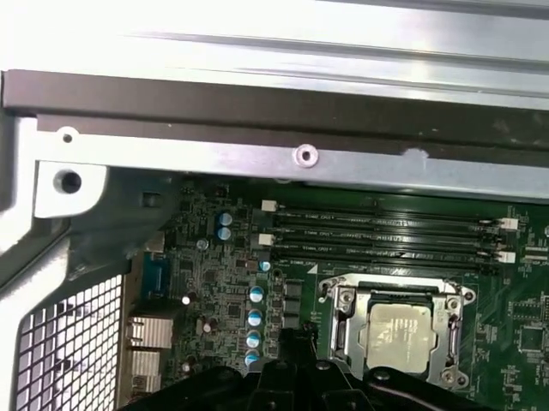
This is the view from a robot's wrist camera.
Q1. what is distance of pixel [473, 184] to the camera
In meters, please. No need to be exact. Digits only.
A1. 0.07

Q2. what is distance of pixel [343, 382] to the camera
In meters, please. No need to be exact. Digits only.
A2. 0.10

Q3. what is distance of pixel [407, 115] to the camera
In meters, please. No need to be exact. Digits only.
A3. 0.07

